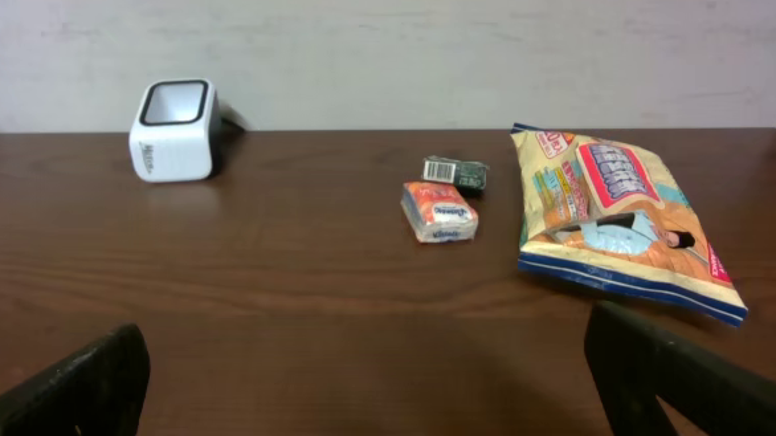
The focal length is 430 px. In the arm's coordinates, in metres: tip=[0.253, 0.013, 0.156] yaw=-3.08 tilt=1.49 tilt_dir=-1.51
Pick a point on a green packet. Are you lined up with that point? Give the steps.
Green packet: at (460, 172)
Going straight down, the gripper lands: below the image
Offset right in the image ~ 0.106 m
Offset up in the image ~ 0.333 m
Image right, in the arm's axes = (cos(yaw), sin(yaw)) = (cos(-3.08), sin(-3.08)) = (-0.998, -0.062)
Image up, in the arm's axes = (-sin(yaw), cos(yaw)) = (0.062, -0.998)
Move = offset right * image right + offset up * image up = 0.106 * (-0.998, -0.062) + 0.333 * (0.062, -0.998) = (-0.085, -0.339) m
New position = tip + move = (0.253, 0.013) + (-0.085, -0.339) = (0.168, -0.326) m
Distance to move = sqrt((-0.085)**2 + (-0.339)**2) = 0.349 m
Lined up (within 0.02 m)? 0.349 >= 0.02, so no
